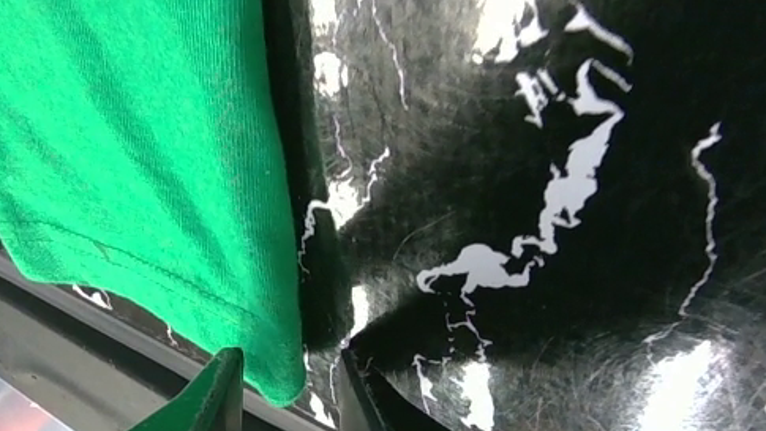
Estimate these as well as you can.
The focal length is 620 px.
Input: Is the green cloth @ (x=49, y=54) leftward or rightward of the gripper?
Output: left
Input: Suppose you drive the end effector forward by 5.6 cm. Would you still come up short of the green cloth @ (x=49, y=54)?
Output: no
